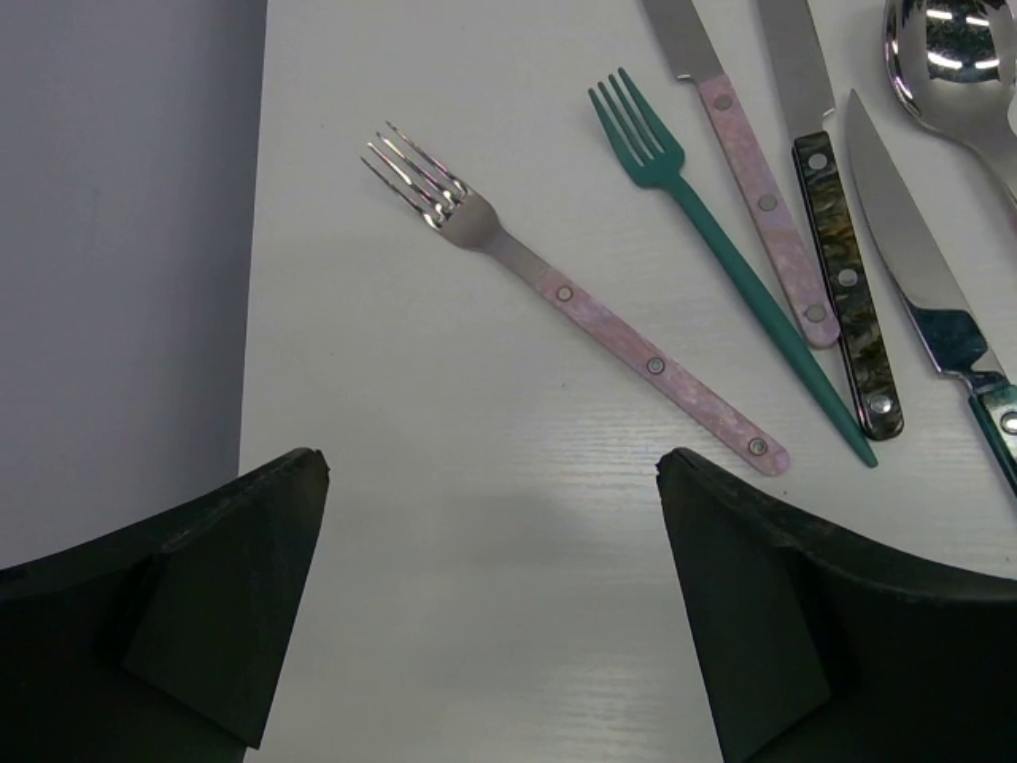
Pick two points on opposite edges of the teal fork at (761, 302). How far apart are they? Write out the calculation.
Real size: about 17.0 cm
Opposite edges: (599, 86), (867, 442)
Size in pixels = sqrt((867 - 599)^2 + (442 - 86)^2) = 446 px
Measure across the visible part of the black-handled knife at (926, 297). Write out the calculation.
Real size: about 1.8 cm
Opposite edges: (907, 308), (956, 281)
Size in pixels = sqrt((956 - 907)^2 + (308 - 281)^2) = 56 px
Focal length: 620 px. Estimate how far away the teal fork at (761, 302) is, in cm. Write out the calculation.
Depth = focal length * real size / size in pixels = 620 * 17.0 / 446 = 23.6 cm
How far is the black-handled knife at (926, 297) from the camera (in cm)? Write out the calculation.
Depth = focal length * real size / size in pixels = 620 * 1.8 / 56 = 19.9 cm
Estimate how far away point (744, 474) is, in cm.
22.3
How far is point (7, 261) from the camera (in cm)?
22.8
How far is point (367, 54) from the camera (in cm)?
30.6
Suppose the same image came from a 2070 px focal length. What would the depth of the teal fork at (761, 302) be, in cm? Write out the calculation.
Depth = focal length * real size / size in pixels = 2070 * 17.0 / 446 = 78.9 cm
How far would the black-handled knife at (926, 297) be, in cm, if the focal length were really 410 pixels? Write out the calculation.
Depth = focal length * real size / size in pixels = 410 * 1.8 / 56 = 13.2 cm
